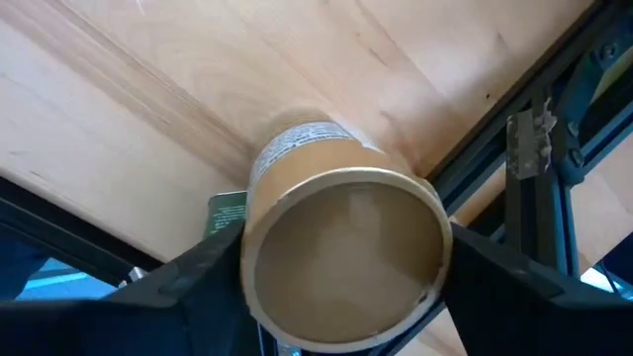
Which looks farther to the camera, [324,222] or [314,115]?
[314,115]

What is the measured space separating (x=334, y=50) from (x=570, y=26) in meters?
0.144

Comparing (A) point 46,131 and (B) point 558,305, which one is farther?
(A) point 46,131

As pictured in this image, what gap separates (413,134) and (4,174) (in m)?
0.221

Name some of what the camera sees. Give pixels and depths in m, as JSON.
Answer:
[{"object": "tan cylinder", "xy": [341, 242], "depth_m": 0.086}]

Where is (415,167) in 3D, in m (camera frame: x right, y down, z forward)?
(0.064, -0.006, 0.203)

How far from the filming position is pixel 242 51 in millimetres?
161

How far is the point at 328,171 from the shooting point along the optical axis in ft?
0.250

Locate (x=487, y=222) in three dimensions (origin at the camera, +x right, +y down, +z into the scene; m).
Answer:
(0.117, 0.031, 0.217)

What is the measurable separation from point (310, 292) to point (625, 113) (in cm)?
22.6

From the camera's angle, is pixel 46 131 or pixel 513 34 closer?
pixel 46 131

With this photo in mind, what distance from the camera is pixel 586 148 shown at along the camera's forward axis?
0.195 meters

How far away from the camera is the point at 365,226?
85 mm

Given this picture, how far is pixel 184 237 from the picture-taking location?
19.0cm

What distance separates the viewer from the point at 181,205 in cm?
18.3

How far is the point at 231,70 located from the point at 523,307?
153mm

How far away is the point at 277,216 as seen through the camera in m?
0.077

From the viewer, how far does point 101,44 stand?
0.148 metres
